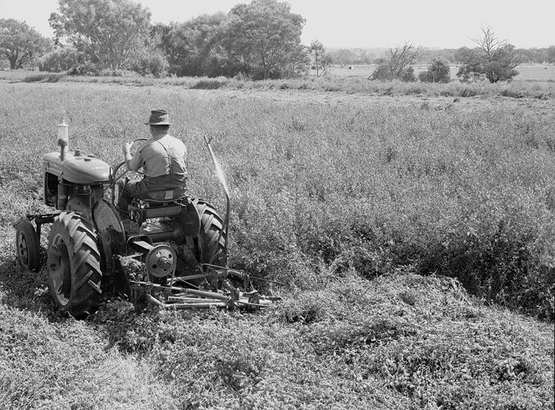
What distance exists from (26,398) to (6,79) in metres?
42.0

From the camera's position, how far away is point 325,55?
170ft

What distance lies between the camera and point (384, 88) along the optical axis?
22.1 m

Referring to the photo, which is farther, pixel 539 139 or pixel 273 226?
pixel 539 139

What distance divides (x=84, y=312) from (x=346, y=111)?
36.8 ft

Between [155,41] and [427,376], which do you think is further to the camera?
[155,41]

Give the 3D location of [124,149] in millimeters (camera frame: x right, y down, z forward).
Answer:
(-1505, -543, 5668)

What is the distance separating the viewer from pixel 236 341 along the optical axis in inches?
178

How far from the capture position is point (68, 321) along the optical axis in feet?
16.7

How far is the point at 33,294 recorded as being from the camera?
226 inches

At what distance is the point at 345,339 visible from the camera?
15.3 feet

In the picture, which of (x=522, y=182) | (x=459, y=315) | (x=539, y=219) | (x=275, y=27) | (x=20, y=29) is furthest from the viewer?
(x=20, y=29)

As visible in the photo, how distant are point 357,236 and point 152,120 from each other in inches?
107

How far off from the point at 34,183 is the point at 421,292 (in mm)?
6785

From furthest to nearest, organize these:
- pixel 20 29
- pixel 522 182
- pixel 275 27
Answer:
1. pixel 20 29
2. pixel 275 27
3. pixel 522 182

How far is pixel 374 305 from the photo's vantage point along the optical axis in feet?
16.5

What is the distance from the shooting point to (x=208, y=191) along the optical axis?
26.7ft

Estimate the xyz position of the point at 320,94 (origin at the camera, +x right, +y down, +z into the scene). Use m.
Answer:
(1.67, -4.32, 22.61)

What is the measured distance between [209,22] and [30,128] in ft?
108

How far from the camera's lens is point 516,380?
3.98 meters

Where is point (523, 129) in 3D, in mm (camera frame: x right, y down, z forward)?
(4709, -1452, 11055)

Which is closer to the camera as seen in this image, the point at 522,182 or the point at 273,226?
the point at 273,226

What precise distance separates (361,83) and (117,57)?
118 feet
